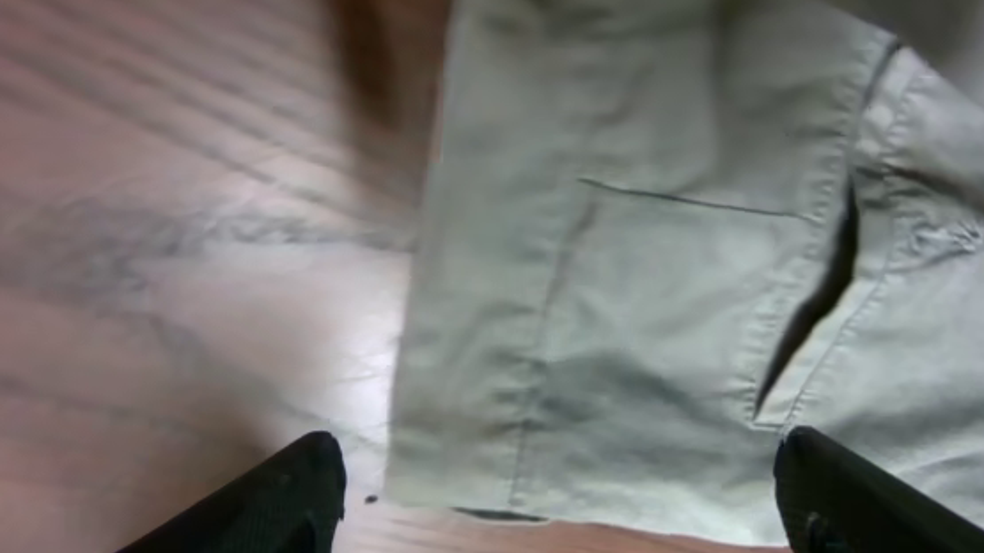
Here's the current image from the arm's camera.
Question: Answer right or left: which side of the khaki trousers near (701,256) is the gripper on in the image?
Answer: left

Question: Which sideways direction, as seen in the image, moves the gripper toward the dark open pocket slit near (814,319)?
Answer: right

